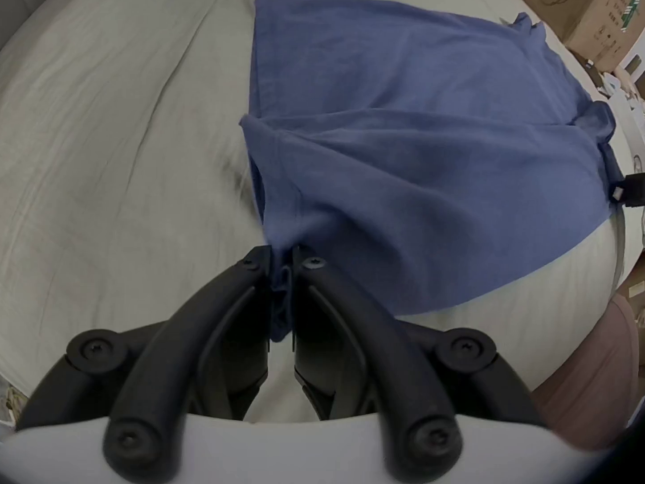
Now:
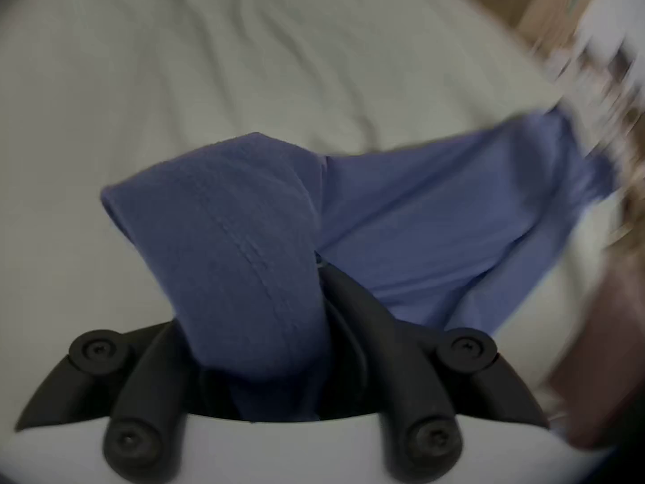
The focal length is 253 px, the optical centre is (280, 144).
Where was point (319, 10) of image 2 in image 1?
out of view
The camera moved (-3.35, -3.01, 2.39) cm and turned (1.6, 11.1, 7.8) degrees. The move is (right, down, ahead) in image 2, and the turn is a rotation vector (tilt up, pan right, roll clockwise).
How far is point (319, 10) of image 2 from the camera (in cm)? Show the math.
Same point in image 1: out of view, so can't triangulate
Depth ≈ 33.2 cm
